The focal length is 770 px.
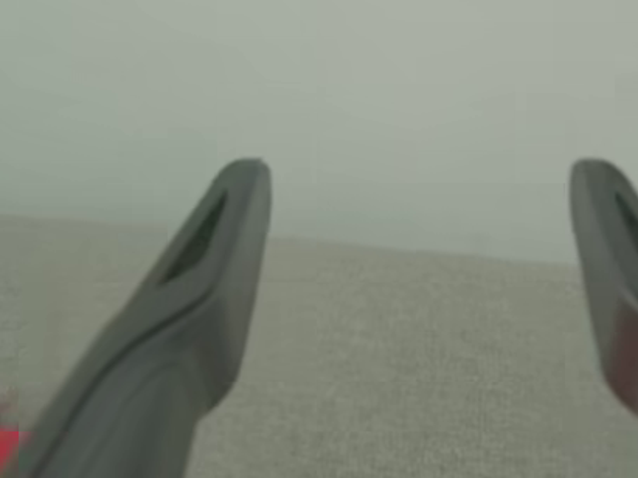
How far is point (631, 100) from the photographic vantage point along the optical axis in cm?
58.2

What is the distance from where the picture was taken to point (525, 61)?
58.9cm

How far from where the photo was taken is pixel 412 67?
0.615m

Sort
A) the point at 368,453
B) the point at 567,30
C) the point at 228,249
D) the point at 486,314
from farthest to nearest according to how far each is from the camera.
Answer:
1. the point at 567,30
2. the point at 486,314
3. the point at 368,453
4. the point at 228,249

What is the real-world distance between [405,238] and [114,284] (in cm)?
30.6

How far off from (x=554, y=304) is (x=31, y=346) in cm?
27.3

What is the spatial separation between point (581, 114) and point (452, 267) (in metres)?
0.220

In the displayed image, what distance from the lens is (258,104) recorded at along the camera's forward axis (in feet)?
2.182

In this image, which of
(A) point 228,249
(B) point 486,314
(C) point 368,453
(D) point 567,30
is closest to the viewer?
(A) point 228,249

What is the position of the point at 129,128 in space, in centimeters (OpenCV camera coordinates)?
(-17.1, -10.3, 70.6)

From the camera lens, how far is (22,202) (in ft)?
2.528

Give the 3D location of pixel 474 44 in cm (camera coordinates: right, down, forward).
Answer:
(12.6, -15.8, 59.4)

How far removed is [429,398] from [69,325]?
192 millimetres

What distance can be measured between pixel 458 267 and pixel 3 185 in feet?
1.627

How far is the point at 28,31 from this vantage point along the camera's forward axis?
687 mm

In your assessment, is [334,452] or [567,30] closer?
[334,452]

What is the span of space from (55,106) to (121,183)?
92mm

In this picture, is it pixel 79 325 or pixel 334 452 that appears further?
pixel 79 325

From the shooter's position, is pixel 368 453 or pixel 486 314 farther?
pixel 486 314

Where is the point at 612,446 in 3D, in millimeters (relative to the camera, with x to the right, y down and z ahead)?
(124, 88, 319)

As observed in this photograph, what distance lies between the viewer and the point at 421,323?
0.404 m

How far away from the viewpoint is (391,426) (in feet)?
1.101

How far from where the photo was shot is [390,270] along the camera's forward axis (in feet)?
1.533
